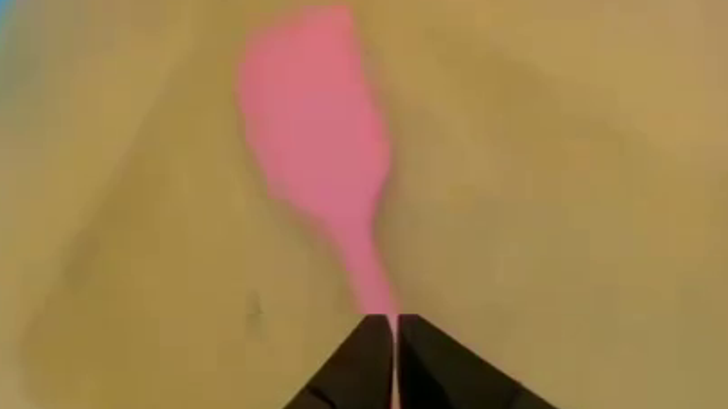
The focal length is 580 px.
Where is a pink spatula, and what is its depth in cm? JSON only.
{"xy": [318, 117], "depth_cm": 18.0}
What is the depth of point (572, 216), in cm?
17.8
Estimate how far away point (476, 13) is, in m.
0.180
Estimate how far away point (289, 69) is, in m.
0.180
